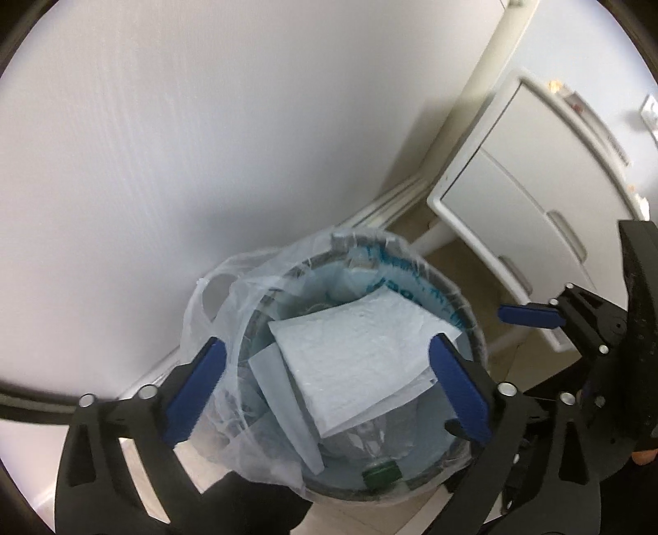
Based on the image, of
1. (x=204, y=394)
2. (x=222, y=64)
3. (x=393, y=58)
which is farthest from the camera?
(x=393, y=58)

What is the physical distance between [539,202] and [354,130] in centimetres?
26.5

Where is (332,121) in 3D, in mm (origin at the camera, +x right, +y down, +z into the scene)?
(7, -151, 231)

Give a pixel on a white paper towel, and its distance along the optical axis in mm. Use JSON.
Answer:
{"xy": [362, 363], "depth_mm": 202}

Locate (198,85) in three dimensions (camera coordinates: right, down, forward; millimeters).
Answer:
(-75, -107, 106)

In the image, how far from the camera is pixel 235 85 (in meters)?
0.12

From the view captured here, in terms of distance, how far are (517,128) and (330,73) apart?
23.5 cm

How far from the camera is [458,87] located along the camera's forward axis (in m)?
0.39

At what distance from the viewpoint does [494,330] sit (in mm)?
604

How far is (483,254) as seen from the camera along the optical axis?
1.166ft

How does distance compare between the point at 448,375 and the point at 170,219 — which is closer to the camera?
the point at 448,375

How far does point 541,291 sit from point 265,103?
1.471 ft

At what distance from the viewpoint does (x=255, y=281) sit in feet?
0.70

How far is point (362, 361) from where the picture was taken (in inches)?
8.00

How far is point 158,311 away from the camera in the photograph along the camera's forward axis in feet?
0.79

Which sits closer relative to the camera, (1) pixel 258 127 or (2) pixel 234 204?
(1) pixel 258 127

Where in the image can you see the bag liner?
(214, 312)

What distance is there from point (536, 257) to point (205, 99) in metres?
0.43

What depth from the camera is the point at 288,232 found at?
363 millimetres
